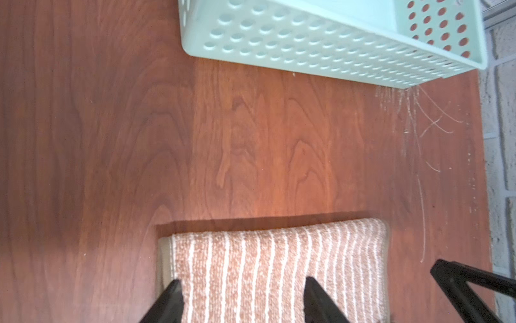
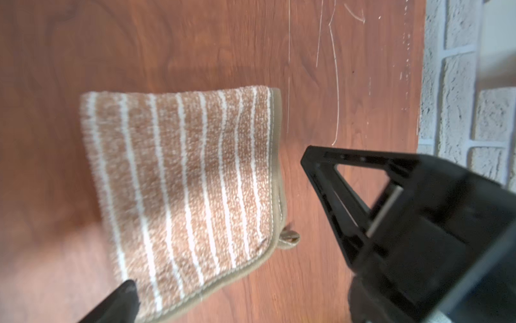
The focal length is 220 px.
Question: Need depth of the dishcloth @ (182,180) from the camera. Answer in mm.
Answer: ~141 millimeters

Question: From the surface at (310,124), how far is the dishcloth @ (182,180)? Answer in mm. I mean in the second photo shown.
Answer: ~140 millimeters

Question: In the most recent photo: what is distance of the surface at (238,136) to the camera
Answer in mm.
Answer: ~165 millimeters

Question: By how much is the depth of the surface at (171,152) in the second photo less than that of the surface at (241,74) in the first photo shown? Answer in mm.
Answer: 58 millimeters

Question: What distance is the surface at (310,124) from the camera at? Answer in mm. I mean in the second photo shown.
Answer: ~223 millimeters

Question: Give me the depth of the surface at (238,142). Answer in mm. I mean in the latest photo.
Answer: ~166 millimeters

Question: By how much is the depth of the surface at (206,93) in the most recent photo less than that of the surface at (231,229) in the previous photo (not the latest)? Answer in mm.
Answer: 30 millimeters

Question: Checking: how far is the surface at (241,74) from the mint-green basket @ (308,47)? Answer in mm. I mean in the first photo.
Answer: ~60 millimeters

